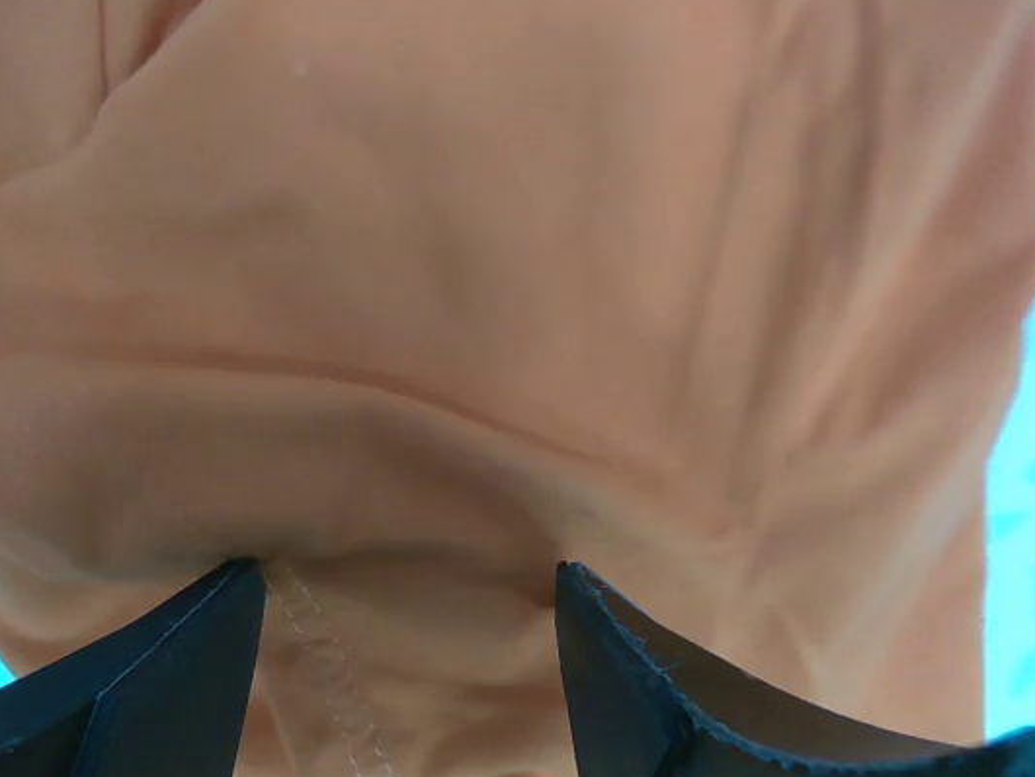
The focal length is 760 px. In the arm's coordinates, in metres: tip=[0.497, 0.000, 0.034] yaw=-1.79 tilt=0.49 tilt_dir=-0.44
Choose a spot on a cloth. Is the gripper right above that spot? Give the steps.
Cloth: at (455, 268)
Where the gripper would land: (403, 556)
Offset right in the image: about 0.011 m
Offset up in the image: about 0.058 m
Image right, in the arm's axes = (cos(yaw), sin(yaw)) = (cos(-1.79), sin(-1.79)) = (-0.217, -0.976)
Image up, in the arm's axes = (-sin(yaw), cos(yaw)) = (0.976, -0.217)
Move = offset right * image right + offset up * image up = 0.011 * (-0.217, -0.976) + 0.058 * (0.976, -0.217) = (0.054, -0.023) m
Goal = tip + move = (0.497, 0.000) + (0.054, -0.023) = (0.551, -0.023) m
Distance to move = sqrt(0.054^2 + (-0.023)^2) = 0.059 m
Lined up (within 0.02 m)? 0.059 >= 0.02, so no
